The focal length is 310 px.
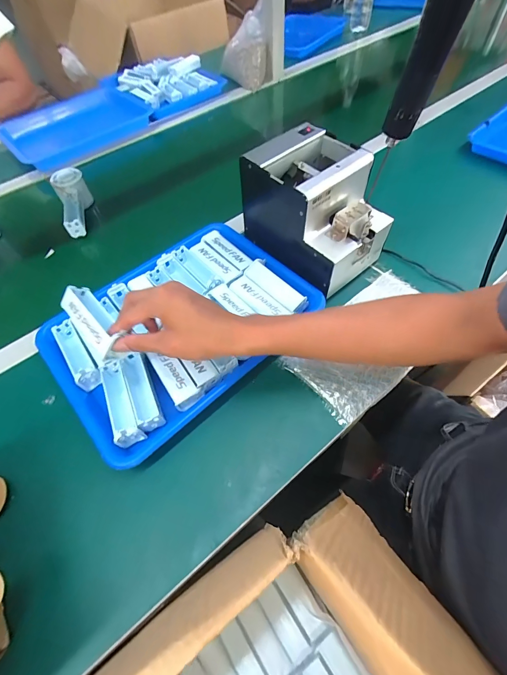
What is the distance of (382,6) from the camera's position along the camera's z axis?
117.7 cm

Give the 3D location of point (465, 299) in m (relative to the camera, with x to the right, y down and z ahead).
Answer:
(0.212, -0.038, 0.314)

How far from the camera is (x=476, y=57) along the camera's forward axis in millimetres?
1426

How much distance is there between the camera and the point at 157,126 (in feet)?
2.650

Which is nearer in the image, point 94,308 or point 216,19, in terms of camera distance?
point 94,308

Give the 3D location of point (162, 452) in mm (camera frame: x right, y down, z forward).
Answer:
(-105, 133, 364)

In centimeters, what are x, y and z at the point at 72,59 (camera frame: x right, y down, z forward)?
(-61.9, -95.4, 107.7)

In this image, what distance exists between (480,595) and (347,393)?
0.210m

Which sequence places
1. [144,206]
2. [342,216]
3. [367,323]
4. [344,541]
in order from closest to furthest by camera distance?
[344,541]
[367,323]
[342,216]
[144,206]

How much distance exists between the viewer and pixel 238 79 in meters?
0.903

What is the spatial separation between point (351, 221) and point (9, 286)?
58.0 centimetres

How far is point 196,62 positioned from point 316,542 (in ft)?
3.860

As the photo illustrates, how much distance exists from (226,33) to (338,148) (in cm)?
117.0

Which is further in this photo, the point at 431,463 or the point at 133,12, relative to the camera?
the point at 133,12

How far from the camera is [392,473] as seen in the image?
0.513 meters

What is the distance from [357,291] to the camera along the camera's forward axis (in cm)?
47.2

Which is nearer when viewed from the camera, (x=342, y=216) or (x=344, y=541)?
(x=344, y=541)

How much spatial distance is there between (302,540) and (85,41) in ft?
6.588

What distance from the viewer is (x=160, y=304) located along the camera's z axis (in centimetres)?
30.7

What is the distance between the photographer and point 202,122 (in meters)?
0.851

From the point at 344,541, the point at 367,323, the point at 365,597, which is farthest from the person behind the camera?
the point at 367,323

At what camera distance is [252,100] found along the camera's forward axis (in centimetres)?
86.4

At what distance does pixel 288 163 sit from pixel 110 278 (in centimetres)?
40.4
